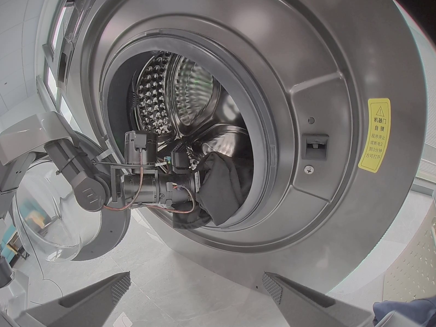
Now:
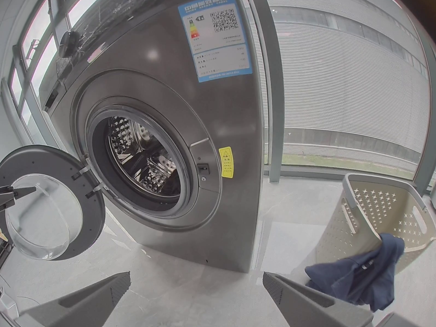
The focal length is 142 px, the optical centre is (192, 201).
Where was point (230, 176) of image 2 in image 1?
[374, 168]
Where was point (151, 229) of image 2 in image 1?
[188, 239]
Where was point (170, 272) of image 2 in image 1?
[205, 291]
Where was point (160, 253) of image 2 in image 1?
[195, 264]
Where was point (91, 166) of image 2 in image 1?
[112, 151]
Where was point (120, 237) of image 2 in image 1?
[151, 238]
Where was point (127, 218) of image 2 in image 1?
[158, 221]
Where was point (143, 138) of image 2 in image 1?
[183, 121]
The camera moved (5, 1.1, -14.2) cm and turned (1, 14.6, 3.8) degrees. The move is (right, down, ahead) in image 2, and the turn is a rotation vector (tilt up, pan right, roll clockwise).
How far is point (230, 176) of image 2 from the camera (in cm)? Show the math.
Match in image 1: (374, 168)
Lens distortion: too large to triangulate
Depth: about 23.0 cm
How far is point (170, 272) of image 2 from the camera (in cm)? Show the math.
Match in image 1: (205, 291)
Lens distortion: too large to triangulate
Depth: about 59.1 cm
